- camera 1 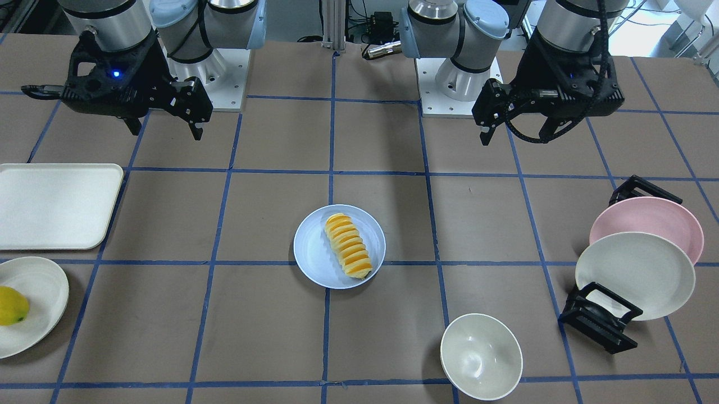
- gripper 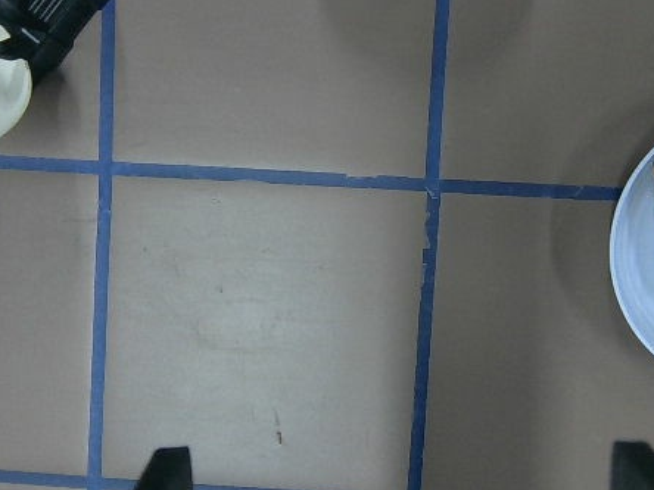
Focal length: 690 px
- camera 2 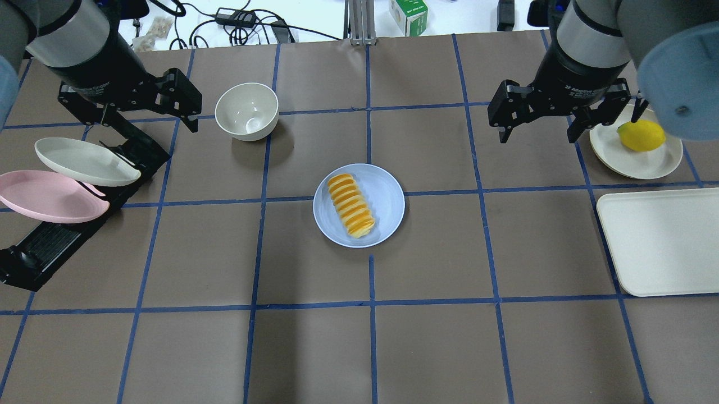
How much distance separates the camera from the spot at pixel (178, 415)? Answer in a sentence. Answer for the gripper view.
The camera sees the spot at pixel (178, 415) at a depth of 20.8 inches.
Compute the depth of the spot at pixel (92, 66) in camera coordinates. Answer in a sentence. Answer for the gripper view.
The photo places the spot at pixel (92, 66) at a depth of 19.3 inches.
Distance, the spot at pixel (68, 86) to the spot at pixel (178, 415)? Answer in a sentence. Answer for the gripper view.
The spot at pixel (68, 86) and the spot at pixel (178, 415) are 10.0 inches apart.
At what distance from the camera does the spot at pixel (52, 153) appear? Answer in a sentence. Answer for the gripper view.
In camera coordinates, the spot at pixel (52, 153) has a depth of 19.8 inches.
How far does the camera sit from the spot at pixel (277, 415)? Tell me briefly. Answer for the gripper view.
The spot at pixel (277, 415) sits 20.6 inches from the camera.
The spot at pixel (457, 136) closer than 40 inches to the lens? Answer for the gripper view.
yes
